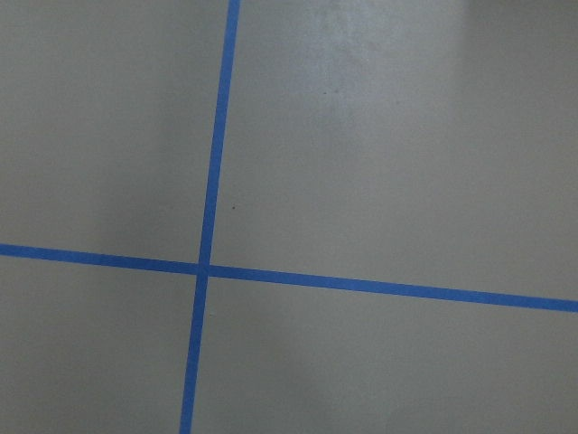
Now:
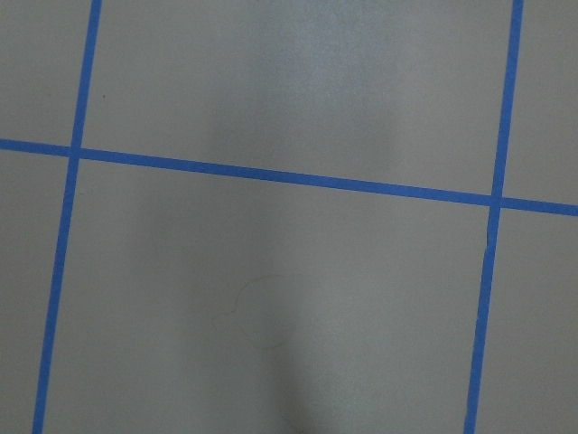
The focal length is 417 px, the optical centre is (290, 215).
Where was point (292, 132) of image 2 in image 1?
[437, 243]
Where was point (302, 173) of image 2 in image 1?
[449, 287]
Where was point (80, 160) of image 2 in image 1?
[209, 277]
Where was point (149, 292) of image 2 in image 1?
[289, 420]
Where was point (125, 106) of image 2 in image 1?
[257, 218]
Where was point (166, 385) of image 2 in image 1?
out of view
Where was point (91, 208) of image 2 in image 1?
[223, 330]
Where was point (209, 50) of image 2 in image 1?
[347, 156]
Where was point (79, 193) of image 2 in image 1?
[208, 313]
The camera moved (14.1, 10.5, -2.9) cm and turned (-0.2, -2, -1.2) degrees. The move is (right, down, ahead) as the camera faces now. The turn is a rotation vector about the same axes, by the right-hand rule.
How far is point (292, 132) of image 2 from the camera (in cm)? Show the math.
Same point in image 1: (437, 243)
Lens distortion: small
Without the rotation = (437, 243) rotated by (0.2, 2, 1.2) degrees = (453, 245)
Disparity in x = 453 - 292 = 161 px
Pixels from centre = 453 - 290 = 163 px
Depth = (focal length · move right - pixels from centre · move ahead) / disparity = (417 · 14.1 - 163 · (-2.9)) / 161 = (5879.7 - (-472.7)) / 161 = 6352.4 / 161 = 39.5 cm
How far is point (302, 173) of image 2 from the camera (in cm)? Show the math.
Same point in image 1: (449, 287)
Lens distortion: small
Without the rotation = (449, 287) rotated by (0.2, 2, 1.2) degrees = (464, 290)
Disparity in x = 464 - 302 = 162 px
Pixels from centre = 464 - 290 = 174 px
Depth = (focal length · move right - pixels from centre · move ahead) / disparity = (417 · 14.1 - 174 · (-2.9)) / 162 = (5879.7 - (-504.6)) / 162 = 6384.3 / 162 = 39.4 cm
